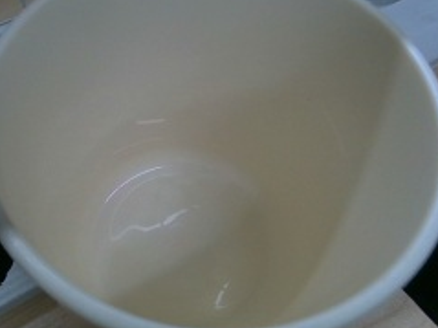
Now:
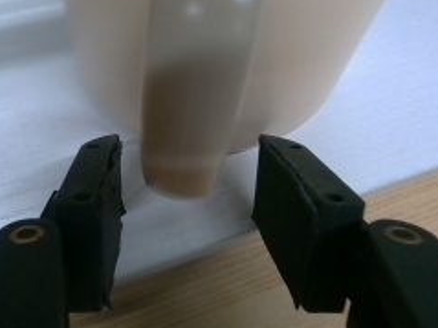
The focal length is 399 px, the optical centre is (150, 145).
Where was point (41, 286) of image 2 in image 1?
on the gripper
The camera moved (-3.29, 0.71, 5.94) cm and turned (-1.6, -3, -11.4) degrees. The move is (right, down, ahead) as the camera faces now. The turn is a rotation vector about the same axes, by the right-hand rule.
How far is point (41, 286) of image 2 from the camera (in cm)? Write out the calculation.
Same point in image 1: it moves with the camera, so can't triangulate
Estimated depth ≈ 5.5 cm
